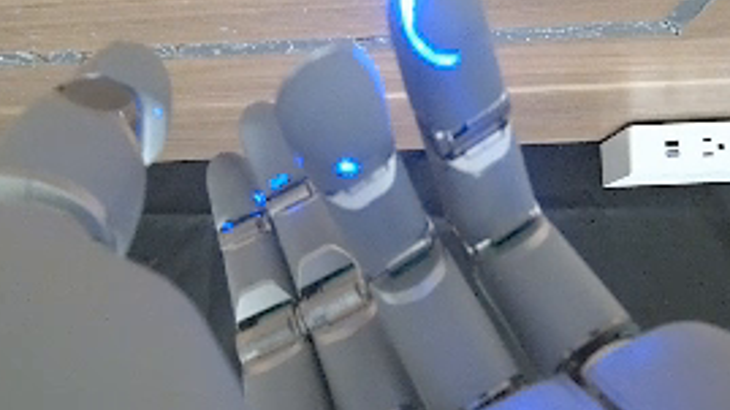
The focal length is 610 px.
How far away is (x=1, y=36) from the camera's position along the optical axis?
345mm

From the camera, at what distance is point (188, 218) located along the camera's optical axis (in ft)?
2.048

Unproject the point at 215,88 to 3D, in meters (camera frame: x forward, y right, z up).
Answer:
(0.435, -0.103, 0.071)

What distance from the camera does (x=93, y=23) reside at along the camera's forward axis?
13.21 inches

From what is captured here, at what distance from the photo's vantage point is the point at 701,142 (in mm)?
577

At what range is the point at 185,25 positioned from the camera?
344 mm

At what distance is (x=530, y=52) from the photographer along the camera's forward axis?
40.5 centimetres

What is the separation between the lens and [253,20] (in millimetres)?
341

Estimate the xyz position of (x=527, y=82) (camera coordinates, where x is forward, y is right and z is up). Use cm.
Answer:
(45.9, 12.1, 8.0)

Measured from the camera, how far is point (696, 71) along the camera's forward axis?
0.458 metres

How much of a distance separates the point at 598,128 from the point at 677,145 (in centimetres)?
7.3

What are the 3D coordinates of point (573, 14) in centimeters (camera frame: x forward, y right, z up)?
(35.5, 11.8, 9.6)

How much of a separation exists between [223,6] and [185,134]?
0.234 metres

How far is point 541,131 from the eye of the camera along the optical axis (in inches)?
23.18
